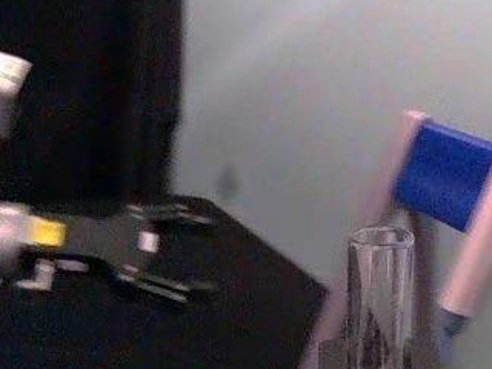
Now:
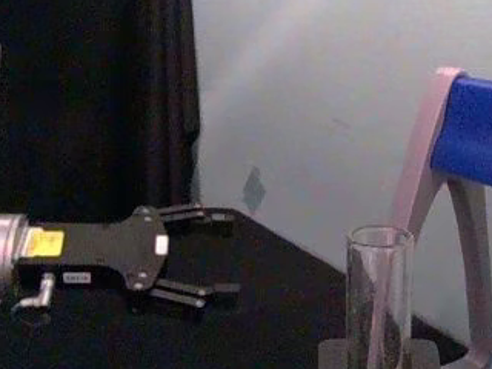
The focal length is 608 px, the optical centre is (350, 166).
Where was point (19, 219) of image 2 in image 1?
[25, 209]
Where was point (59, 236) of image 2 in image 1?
[58, 227]
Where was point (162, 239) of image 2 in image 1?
[148, 236]
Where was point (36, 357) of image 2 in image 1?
[19, 329]
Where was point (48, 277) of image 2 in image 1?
[45, 262]
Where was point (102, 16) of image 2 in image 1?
[96, 2]
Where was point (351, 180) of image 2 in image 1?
[321, 188]
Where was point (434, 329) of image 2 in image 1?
hidden
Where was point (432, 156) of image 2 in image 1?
[394, 187]
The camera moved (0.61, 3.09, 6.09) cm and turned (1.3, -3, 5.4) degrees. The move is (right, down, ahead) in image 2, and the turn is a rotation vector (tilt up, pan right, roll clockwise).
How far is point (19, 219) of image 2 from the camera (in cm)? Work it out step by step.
Match in image 1: (25, 209)
Lens distortion: small
Corrected for the turn = (25, 209) rotated by (-1.3, 3, -5.4) degrees = (70, 250)
Disparity in x = 70 − 19 = 51 px
Pixels from centre = 70 − 350 = -280 px
Depth = (focal length × move right − pixels from centre × move ahead) / disparity = (608 × 0.61 − (-280) × 6.09) / 51 = (370.88 − (-1705.2)) / 51 = 2076.08 / 51 = 40.7 cm
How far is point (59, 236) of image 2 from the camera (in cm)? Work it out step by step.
Match in image 1: (58, 227)
Lens distortion: small
Corrected for the turn = (58, 227) rotated by (-1.3, 3, -5.4) degrees = (103, 265)
Disparity in x = 103 − 59 = 44 px
Pixels from centre = 103 − 350 = -247 px
Depth = (focal length × move right − pixels from centre × move ahead) / disparity = (608 × 0.61 − (-247) × 6.09) / 44 = (370.88 − (-1504.23)) / 44 = 1875.11 / 44 = 42.6 cm
